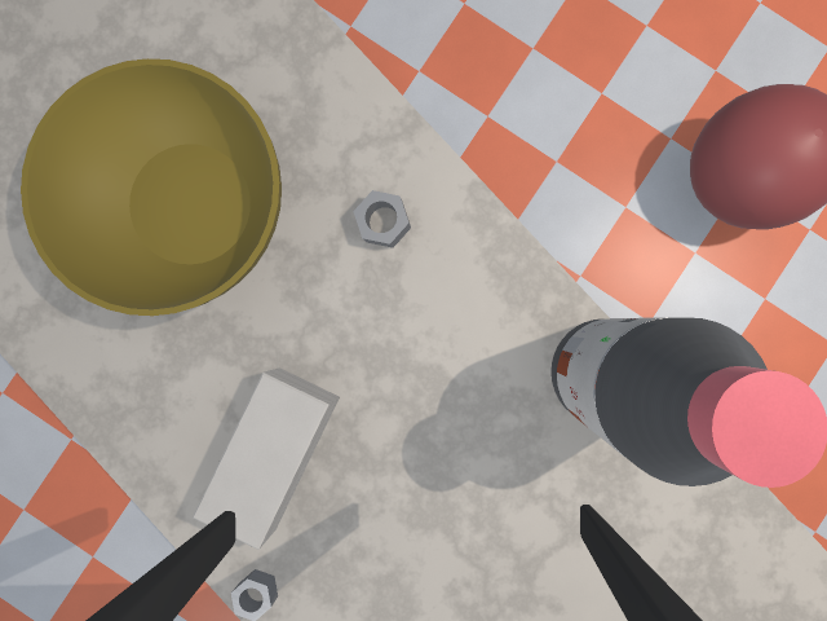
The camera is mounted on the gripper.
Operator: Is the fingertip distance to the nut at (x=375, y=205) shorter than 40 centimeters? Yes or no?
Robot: yes
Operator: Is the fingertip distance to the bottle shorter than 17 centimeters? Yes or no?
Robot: yes
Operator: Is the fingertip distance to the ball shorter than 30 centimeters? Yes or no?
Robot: yes
